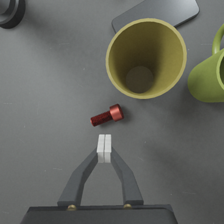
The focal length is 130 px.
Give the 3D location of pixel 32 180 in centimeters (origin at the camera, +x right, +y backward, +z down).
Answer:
(-18.6, -29.2, 16.0)

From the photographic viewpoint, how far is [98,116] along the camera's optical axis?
235 mm

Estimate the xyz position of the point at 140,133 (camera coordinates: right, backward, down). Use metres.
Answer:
(0.056, -0.244, 0.042)

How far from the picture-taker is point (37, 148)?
0.937 ft

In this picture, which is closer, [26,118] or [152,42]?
[152,42]

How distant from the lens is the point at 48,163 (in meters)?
0.28

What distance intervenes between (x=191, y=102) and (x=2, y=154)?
434 millimetres

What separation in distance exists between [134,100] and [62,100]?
0.494 feet

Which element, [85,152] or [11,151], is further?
[11,151]

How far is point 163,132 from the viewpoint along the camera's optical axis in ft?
0.78

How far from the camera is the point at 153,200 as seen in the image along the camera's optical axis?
0.810ft

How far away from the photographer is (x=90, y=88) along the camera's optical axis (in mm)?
257

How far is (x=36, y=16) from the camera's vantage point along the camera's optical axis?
10.58 inches

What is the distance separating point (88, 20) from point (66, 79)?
0.12 meters

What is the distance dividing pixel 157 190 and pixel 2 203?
37.5 centimetres

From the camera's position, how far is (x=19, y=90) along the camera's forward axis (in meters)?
0.29

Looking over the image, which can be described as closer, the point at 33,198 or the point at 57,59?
the point at 57,59
